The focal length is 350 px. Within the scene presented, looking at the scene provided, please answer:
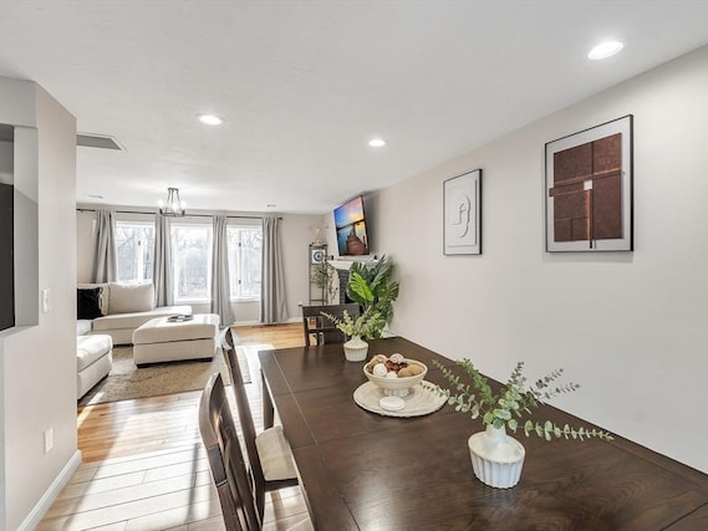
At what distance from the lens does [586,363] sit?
201 cm

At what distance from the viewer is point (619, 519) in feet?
2.57

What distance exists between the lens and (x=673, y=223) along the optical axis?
1610mm

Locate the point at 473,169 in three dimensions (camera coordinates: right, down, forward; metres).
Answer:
(1.05, -0.84, 2.97)

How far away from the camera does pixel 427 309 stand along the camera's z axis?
3700mm

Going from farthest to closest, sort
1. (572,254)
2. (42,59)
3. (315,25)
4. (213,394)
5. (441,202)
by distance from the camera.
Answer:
(441,202)
(572,254)
(42,59)
(315,25)
(213,394)

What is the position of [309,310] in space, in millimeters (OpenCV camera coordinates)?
(-336, 340, 2636)

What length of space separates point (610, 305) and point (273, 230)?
6.17 metres

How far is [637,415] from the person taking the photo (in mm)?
1766

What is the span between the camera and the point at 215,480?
709 mm

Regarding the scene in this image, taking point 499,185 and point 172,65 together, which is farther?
point 499,185

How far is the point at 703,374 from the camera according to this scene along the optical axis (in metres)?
1.50

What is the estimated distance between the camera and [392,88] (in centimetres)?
193

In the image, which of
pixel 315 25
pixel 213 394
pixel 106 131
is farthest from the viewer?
pixel 106 131

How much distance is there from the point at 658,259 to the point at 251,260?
6658 millimetres

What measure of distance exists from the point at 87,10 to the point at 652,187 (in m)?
2.61

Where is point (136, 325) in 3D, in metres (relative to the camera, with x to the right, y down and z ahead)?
(-3.31, 0.91, 5.40)

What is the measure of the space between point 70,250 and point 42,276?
16.0 inches

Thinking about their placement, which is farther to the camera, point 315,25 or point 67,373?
point 67,373

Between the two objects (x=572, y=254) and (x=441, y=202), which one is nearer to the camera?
(x=572, y=254)

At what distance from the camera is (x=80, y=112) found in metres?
2.30

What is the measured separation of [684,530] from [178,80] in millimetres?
2563

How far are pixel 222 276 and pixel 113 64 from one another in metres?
5.39
